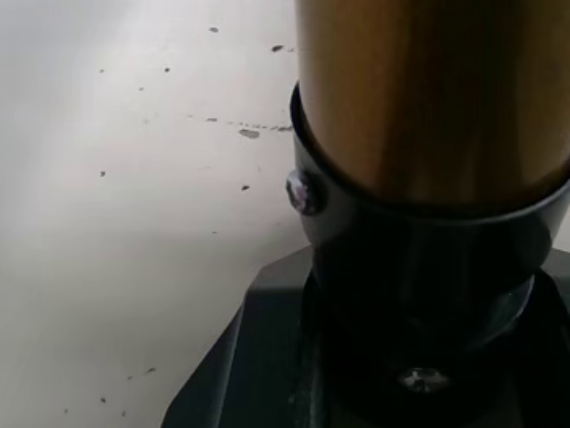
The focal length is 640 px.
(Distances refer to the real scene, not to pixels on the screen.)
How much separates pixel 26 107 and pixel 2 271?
0.043m

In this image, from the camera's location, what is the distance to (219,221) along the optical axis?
0.115 metres

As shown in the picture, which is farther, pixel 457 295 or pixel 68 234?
pixel 68 234

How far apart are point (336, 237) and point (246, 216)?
5.1 cm

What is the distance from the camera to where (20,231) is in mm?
119

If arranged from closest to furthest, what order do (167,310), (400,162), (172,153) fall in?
(400,162), (167,310), (172,153)

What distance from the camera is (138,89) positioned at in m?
0.141

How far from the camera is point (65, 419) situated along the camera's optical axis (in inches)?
3.76

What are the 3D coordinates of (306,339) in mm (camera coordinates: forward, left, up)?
(70, -3, -14)

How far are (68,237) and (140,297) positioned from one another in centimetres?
2.0

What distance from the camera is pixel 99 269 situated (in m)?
0.111

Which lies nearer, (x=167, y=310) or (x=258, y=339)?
(x=258, y=339)

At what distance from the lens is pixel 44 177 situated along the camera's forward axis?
0.127 m

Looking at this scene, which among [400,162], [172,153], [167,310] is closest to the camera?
[400,162]

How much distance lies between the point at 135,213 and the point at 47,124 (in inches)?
1.33

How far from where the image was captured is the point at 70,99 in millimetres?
141

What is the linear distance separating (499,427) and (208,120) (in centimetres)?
8.1

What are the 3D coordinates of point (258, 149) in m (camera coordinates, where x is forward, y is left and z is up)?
(0.126, 0.005, 0.012)

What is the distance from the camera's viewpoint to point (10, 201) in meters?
0.123

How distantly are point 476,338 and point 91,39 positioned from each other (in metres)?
0.120

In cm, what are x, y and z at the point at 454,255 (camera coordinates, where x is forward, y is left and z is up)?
(6.0, -1.6, -0.4)

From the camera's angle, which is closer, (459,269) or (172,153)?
(459,269)

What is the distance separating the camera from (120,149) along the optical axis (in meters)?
0.130
